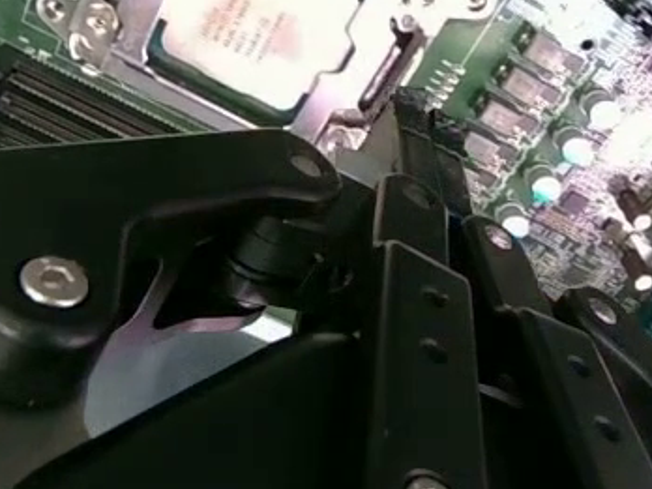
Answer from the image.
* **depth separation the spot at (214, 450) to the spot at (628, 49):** 121 mm.
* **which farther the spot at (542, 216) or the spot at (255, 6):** The spot at (542, 216).
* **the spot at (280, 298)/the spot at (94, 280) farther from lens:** The spot at (280, 298).
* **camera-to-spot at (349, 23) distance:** 183 mm.
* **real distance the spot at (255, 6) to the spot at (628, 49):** 98 mm.
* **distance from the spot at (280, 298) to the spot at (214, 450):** 44 mm.
